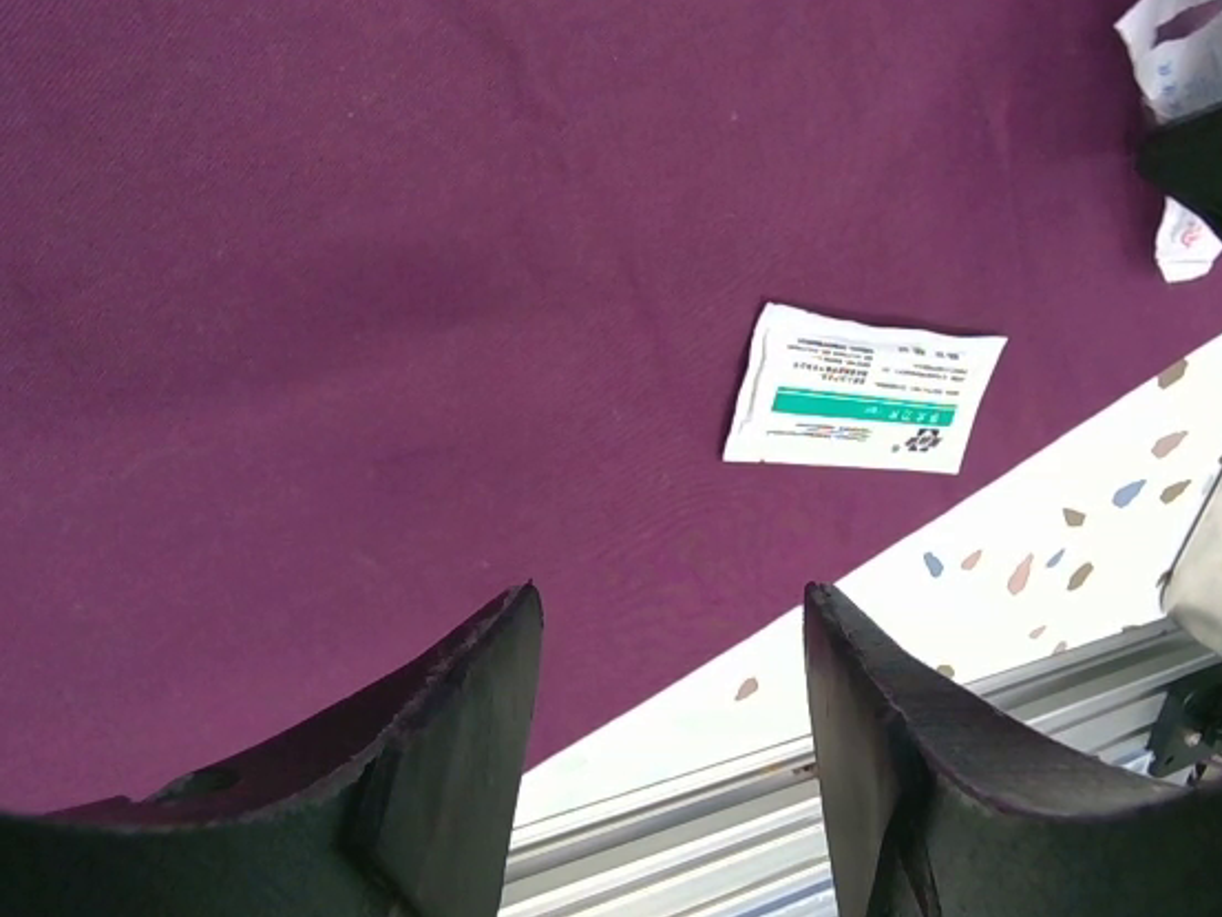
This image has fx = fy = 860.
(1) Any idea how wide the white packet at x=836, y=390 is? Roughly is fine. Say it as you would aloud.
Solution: Forty-five millimetres.
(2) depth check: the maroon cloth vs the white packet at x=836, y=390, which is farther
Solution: The white packet.
